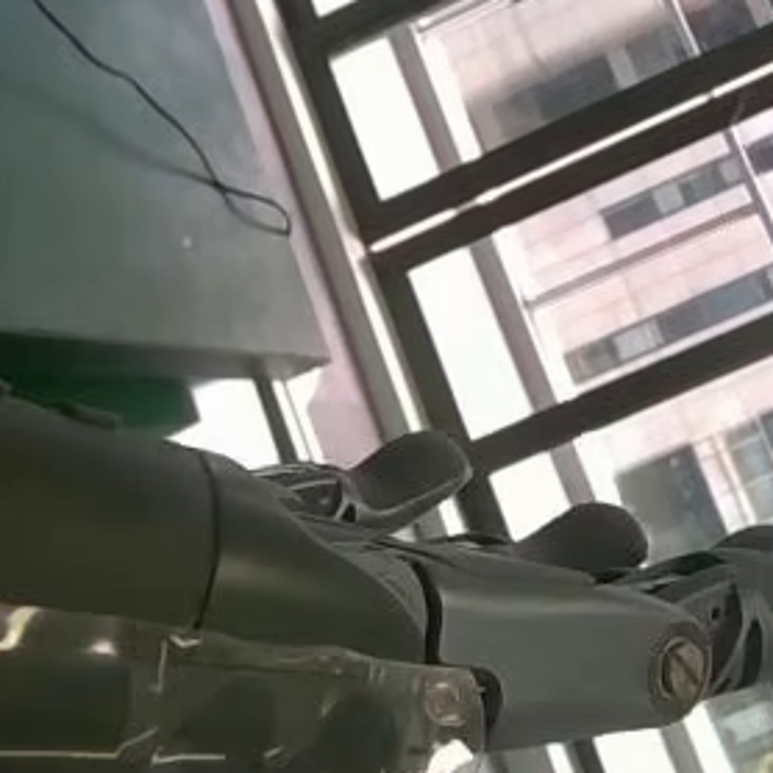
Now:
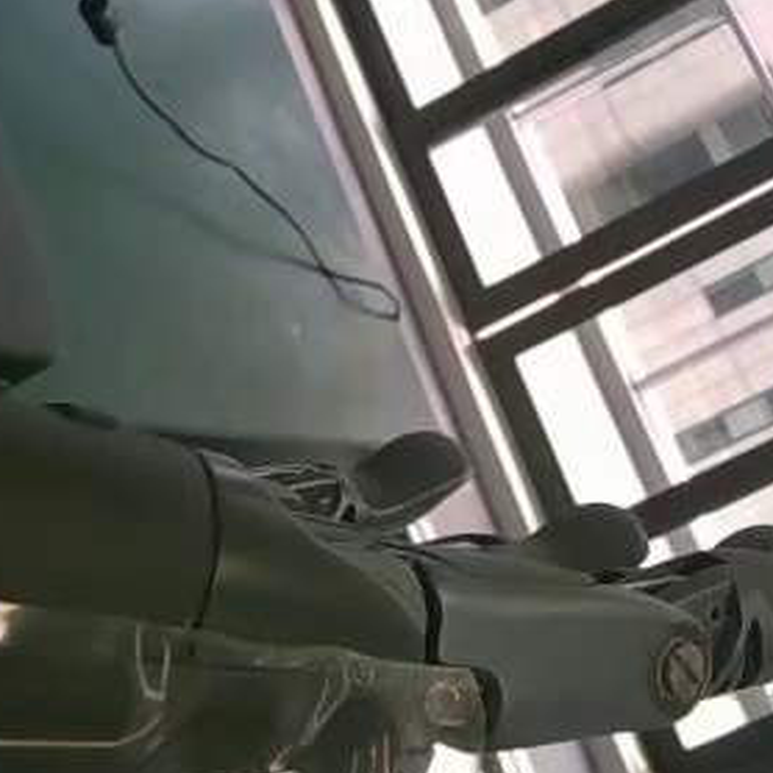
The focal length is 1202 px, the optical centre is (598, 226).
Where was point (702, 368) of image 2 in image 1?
[595, 289]
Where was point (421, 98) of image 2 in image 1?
[324, 6]
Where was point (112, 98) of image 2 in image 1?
[9, 6]
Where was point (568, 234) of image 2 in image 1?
[468, 151]
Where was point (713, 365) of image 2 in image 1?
[606, 286]
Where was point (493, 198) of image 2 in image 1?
[394, 110]
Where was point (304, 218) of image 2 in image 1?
[199, 132]
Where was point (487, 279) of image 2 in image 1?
[384, 192]
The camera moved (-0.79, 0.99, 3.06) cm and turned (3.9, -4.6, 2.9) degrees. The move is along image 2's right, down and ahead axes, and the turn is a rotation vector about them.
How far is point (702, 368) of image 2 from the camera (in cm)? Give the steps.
In image 1: (595, 289)
Lens distortion: small
Corrected for the turn = (595, 289) rotated by (-3.9, 4.6, -2.9) degrees = (697, 369)
Parallax in x = 697 − 702 = -5 px, too small to triangulate
Depth ≈ 322.5 cm
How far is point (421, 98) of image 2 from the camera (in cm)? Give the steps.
In image 1: (324, 6)
Lens distortion: small
Corrected for the turn = (324, 6) rotated by (-3.9, 4.6, -2.9) degrees = (418, 104)
Parallax in y = 104 − 98 = 6 px, too small to triangulate
Depth ≈ 356.4 cm
